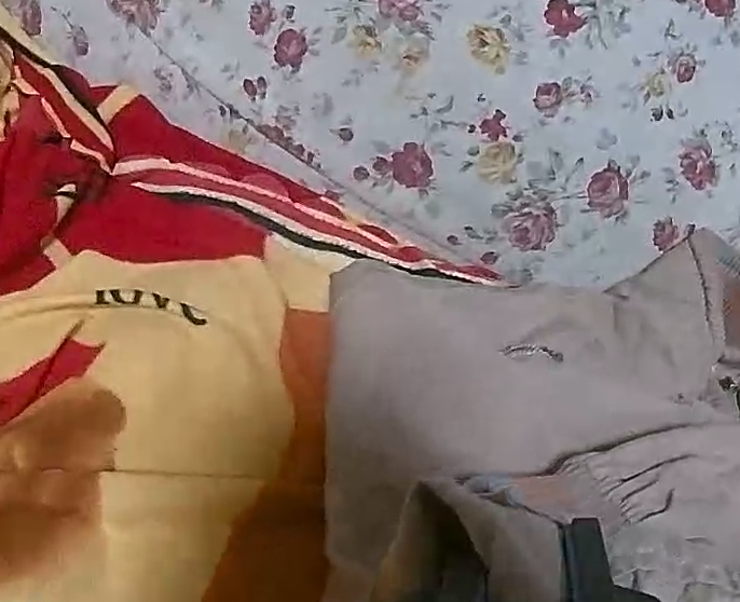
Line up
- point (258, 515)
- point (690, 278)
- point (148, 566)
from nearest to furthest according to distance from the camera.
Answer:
point (148, 566)
point (258, 515)
point (690, 278)

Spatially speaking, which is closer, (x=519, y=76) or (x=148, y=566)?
(x=148, y=566)

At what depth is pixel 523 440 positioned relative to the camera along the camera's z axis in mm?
249

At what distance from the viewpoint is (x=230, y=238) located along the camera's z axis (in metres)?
0.325

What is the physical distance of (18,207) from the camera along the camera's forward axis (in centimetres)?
29.4

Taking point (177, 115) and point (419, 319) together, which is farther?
point (177, 115)

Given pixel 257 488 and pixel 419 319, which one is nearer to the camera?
pixel 257 488

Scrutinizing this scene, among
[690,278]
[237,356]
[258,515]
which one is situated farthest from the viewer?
[690,278]

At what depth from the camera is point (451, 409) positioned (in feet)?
0.816

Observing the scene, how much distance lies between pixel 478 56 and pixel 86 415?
25.8 cm

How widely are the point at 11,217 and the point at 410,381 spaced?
8.26 inches

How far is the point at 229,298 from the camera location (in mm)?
290

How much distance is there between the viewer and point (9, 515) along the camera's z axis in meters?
0.189

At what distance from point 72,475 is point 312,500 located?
8.6cm

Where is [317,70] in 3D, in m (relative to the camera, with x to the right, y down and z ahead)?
(-0.032, -0.123, 0.344)

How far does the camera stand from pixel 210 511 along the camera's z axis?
8.50 inches

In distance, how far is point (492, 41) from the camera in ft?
1.104

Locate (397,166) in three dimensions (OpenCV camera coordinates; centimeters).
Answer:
(1.3, -7.3, 35.7)

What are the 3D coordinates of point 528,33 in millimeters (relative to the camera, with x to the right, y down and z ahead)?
(79, -147, 335)

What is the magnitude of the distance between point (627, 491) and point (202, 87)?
0.976ft

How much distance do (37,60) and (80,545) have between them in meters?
0.287

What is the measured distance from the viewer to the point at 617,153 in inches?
13.51

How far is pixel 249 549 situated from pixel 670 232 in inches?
11.18
